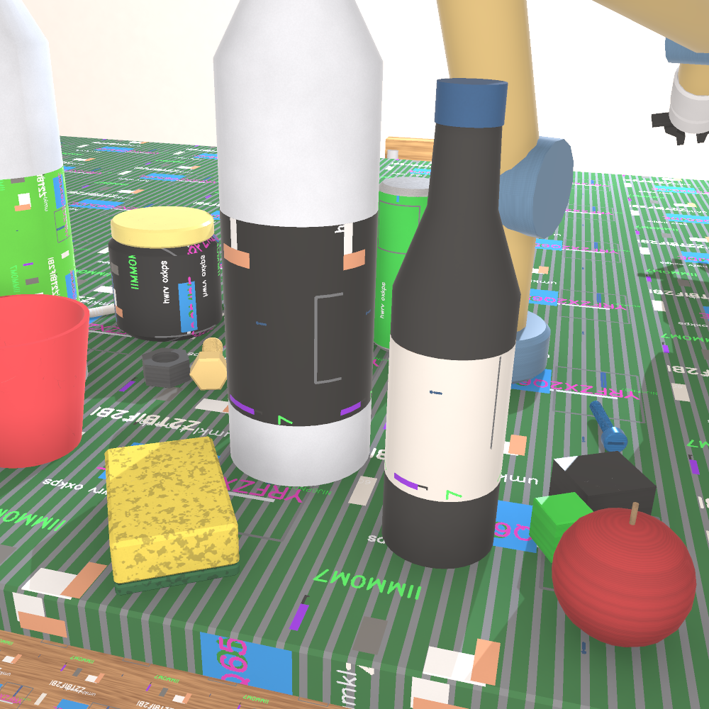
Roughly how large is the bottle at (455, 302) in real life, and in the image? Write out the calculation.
Real size ~ 23.3 cm
Endpoints: (443, 568), (466, 78)
Size in pixels = sqrt((466 - 443)**2 + (568 - 78)**2) = 491 px
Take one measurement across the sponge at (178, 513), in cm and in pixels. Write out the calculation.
Real size ~ 5.9 cm
Endpoints: (108, 522), (232, 507)
Size in pixels = sqrt((232 - 108)**2 + (522 - 507)**2) = 125 px
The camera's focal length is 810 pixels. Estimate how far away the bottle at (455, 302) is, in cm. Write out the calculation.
Distance from the camera = focal length * real size / size in pixels = 810 * 23.3 / 491 = 38.4 cm
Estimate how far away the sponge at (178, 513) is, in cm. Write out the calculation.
Distance from the camera = focal length * real size / size in pixels = 810 * 5.9 / 125 = 38.2 cm
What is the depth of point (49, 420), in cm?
47.9
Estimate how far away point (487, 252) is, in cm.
35.4
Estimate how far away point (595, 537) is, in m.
0.349
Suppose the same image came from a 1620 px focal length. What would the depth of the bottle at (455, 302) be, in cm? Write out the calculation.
Distance from the camera = focal length * real size / size in pixels = 1620 * 23.3 / 491 = 76.9 cm
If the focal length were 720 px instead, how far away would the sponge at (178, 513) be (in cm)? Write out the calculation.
Distance from the camera = focal length * real size / size in pixels = 720 * 5.9 / 125 = 34.0 cm
